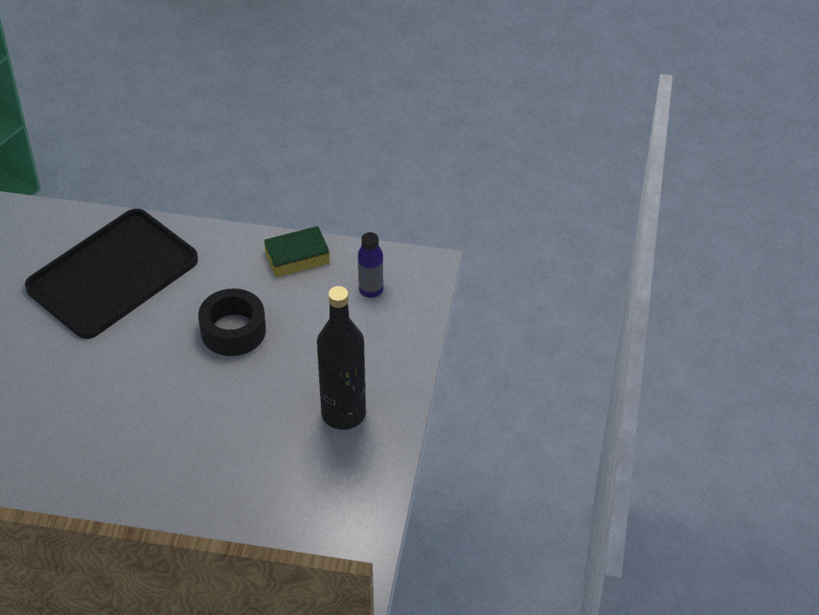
Q: Along the viewing direction, how far away is the tray near (x=111, y=273)?
A: 32 cm
B: 140 cm
C: 294 cm
D: 66 cm
A: C
Q: What's the z-distance of the sponge near (x=297, y=251) from the camera?
A: 725 cm
B: 293 cm
C: 461 cm
D: 187 cm
A: B
Q: Where along the depth axis is pixel (x=301, y=75), counting from the camera?
A: 208 cm
B: 446 cm
C: 97 cm
A: B
Q: How far into the scene is the bottle near (x=370, y=266), counting from the camera?
A: 142 cm
B: 571 cm
C: 285 cm
D: 71 cm
A: C
Q: From this vantage point, how far off is pixel (x=329, y=412)?
A: 80 cm
B: 147 cm
C: 269 cm
A: C
